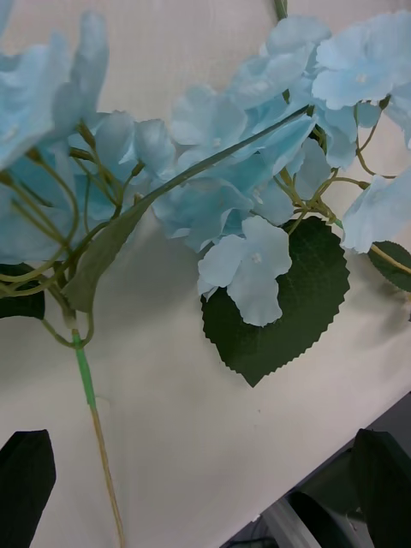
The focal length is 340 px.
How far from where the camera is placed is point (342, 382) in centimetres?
28.2

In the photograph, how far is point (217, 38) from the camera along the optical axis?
21.4cm

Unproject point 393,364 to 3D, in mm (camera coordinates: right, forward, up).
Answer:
(178, 312, -85)

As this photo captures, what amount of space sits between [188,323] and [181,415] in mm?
60

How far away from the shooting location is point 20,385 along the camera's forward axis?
0.174 metres

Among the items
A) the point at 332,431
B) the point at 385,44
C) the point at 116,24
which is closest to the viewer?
the point at 385,44

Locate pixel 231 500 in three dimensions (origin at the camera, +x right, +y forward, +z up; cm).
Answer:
(2.0, 23.7, -16.2)

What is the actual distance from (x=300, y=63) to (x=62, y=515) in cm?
26.7

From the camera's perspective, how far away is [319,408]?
0.271m

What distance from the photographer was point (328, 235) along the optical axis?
0.178m

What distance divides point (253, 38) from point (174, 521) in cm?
32.9

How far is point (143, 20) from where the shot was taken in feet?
0.633

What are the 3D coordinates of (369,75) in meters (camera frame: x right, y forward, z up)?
(0.071, 0.142, 0.085)

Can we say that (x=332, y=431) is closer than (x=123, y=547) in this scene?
No

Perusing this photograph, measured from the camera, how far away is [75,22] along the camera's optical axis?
0.177 m

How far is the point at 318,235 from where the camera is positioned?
179 millimetres

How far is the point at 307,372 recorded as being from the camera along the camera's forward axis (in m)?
0.264

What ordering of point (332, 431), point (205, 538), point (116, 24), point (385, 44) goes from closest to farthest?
point (385, 44)
point (116, 24)
point (205, 538)
point (332, 431)

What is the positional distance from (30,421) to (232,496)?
0.495 feet

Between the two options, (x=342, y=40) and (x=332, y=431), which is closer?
(x=342, y=40)

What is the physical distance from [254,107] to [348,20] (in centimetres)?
18.2

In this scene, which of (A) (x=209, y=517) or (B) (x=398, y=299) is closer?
(A) (x=209, y=517)

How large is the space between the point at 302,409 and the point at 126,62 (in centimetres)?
26.9
